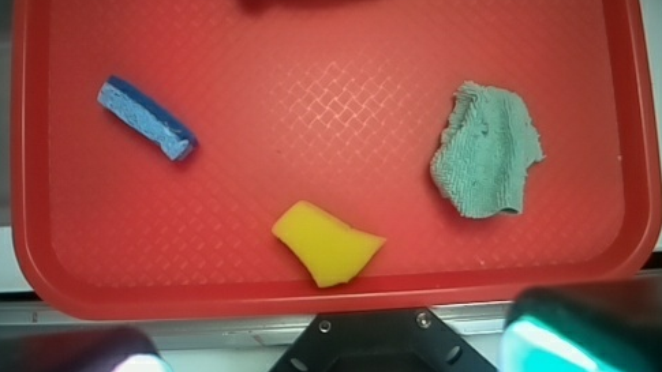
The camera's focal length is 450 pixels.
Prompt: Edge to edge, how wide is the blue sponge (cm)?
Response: Probably around 2.1 centimeters.

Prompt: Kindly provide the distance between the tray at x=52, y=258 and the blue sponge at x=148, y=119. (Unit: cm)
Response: The distance is about 10.7 centimeters.

